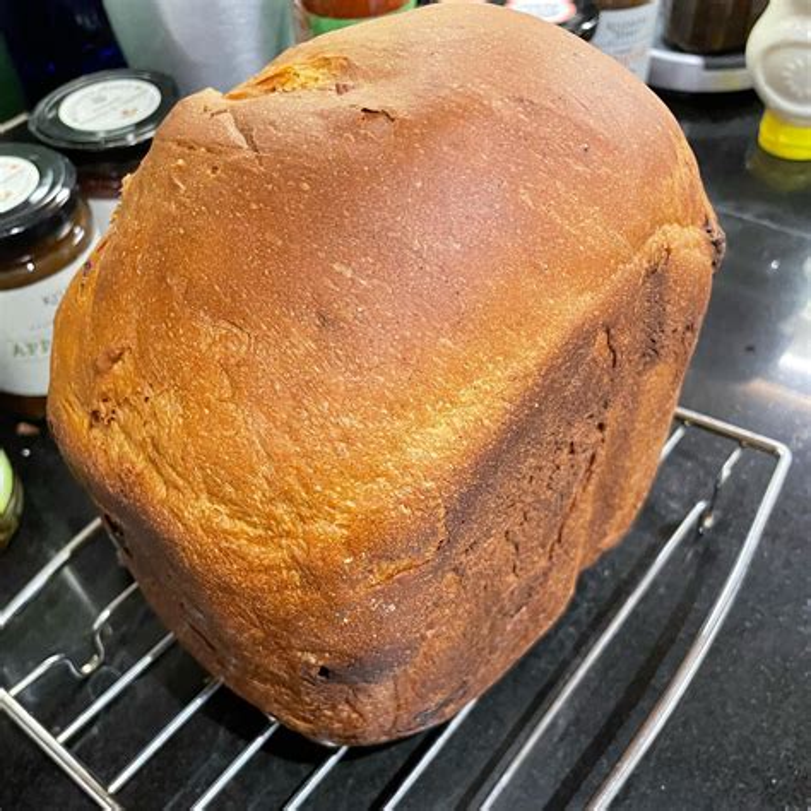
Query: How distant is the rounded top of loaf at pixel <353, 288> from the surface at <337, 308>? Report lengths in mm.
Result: 7 mm
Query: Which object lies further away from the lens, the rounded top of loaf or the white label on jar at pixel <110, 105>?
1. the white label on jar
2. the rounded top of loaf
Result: 1.
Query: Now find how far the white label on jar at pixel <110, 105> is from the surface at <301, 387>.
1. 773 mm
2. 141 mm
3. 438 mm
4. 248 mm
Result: 4.
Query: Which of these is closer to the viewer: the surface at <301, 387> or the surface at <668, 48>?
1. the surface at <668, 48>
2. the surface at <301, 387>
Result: 2.
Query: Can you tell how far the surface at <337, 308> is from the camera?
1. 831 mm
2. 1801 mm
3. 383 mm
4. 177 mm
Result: 3.
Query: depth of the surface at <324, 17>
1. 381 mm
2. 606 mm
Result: 2.
